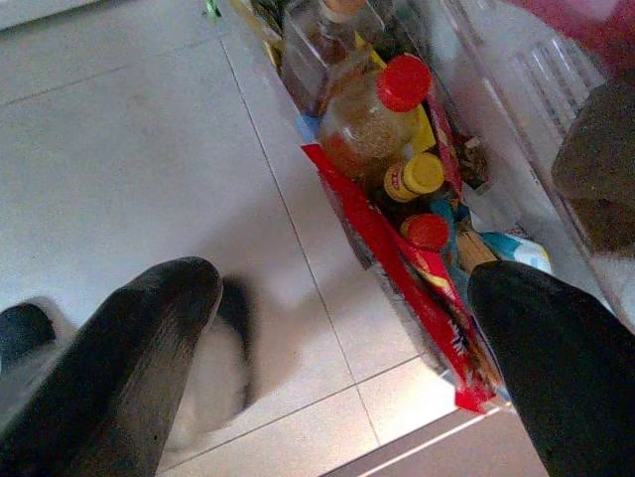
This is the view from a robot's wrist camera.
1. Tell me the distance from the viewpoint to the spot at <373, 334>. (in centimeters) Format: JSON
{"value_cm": 67}
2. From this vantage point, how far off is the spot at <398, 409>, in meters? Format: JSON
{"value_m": 0.68}
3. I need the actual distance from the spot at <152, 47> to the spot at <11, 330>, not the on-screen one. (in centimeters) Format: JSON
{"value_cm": 49}
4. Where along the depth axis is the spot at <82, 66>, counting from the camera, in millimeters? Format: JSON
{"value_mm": 620}
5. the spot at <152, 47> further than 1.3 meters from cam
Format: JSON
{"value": false}
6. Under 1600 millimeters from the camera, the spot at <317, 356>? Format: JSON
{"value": true}
